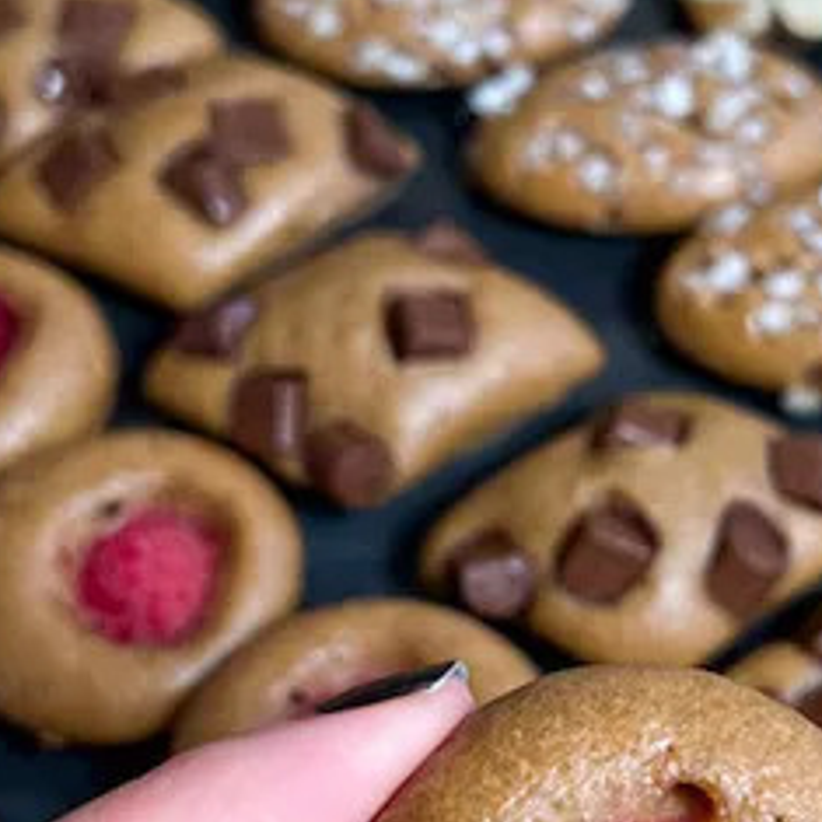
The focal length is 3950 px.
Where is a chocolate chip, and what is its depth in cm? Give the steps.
Pixel: (746, 561)
Opposite edges: (736, 617), (753, 508)
Span in pixels = sqrt((753 - 736)^2 + (617 - 508)^2) = 110 px
True span: about 1.2 cm
Depth = focal length * true span / span in pixels = 3950 * 1.2 / 110 = 43.1 cm
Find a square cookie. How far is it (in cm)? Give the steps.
Pixel: (372, 362)
Opposite edges: (148, 397), (589, 330)
Span in pixels = sqrt((589 - 148)^2 + (397 - 330)^2) = 446 px
True span: about 4.9 cm
Depth = focal length * true span / span in pixels = 3950 * 4.9 / 446 = 43.4 cm
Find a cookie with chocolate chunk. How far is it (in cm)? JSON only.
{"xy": [652, 529], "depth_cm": 41.7}
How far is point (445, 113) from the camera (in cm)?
47.4
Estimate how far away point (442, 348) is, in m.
0.43
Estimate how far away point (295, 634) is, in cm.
39.9
